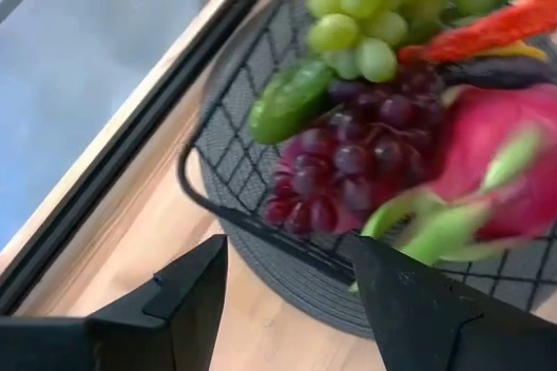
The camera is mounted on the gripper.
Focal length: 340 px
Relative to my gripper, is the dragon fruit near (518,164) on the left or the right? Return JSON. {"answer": "right"}
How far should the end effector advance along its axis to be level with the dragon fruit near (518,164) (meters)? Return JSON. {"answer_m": 0.054}
